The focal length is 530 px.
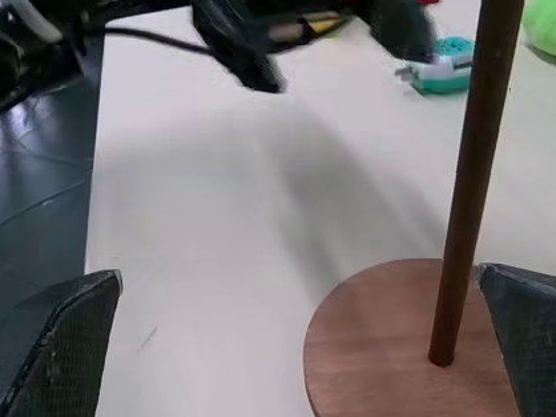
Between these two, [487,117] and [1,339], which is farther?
[487,117]

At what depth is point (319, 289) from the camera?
0.313 meters

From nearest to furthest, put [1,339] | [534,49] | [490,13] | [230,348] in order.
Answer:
[1,339] → [490,13] → [230,348] → [534,49]

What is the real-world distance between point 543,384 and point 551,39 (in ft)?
1.479

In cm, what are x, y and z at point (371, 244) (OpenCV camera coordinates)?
(5.9, 2.3, 33.7)

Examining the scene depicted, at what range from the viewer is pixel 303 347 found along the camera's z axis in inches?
10.77

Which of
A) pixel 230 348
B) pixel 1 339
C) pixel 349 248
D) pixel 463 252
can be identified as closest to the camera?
pixel 1 339

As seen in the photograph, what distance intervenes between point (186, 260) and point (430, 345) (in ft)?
0.541

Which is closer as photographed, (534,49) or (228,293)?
(228,293)

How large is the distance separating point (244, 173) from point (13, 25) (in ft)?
0.604

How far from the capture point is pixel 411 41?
26.3 cm

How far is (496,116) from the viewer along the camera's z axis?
16.2cm

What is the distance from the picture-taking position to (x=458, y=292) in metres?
0.207

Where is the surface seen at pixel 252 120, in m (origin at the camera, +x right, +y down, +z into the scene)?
(-0.023, -0.076, 0.464)

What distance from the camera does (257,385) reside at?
267mm

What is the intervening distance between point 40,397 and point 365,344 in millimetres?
225

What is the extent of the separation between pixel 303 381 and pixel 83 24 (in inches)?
9.75

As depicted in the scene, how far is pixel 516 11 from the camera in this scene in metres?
0.143

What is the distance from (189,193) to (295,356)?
16.6 cm

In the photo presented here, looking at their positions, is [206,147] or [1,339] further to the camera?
[206,147]

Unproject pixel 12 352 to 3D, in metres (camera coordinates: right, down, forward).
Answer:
(-0.034, 0.019, 0.065)

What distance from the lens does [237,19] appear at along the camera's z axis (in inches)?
10.33

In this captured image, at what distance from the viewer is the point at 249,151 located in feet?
1.414
